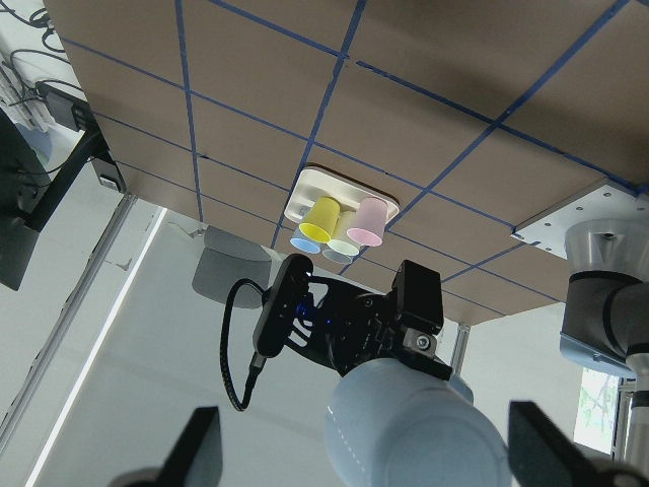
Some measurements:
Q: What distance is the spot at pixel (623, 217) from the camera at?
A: 0.76 meters.
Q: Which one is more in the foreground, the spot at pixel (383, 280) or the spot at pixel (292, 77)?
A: The spot at pixel (292, 77).
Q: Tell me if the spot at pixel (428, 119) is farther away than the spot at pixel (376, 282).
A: No.
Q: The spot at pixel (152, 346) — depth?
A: 2.35 meters.
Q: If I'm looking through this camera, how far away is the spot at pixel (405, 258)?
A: 1.25 meters.
